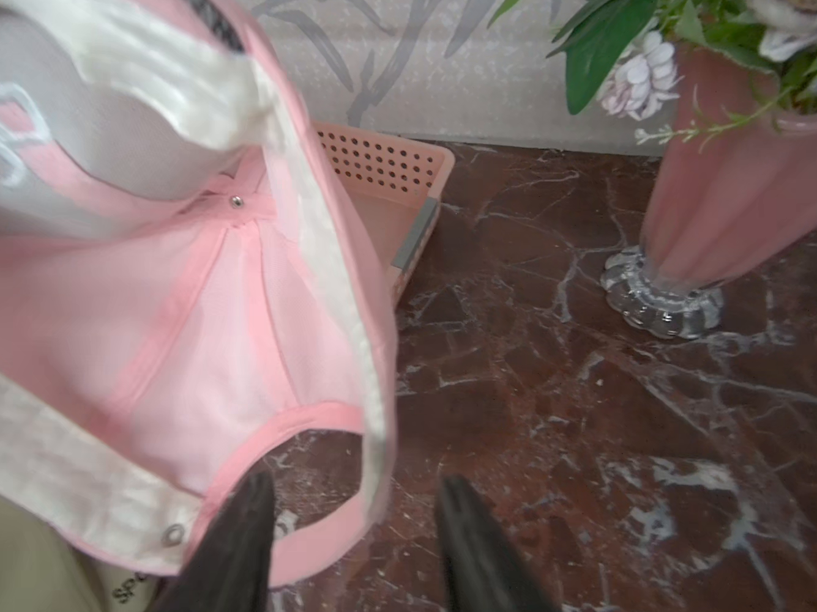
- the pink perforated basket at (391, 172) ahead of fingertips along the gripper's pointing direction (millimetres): 394
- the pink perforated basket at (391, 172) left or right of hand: right
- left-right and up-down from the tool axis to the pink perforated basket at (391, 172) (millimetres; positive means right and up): [41, -42]
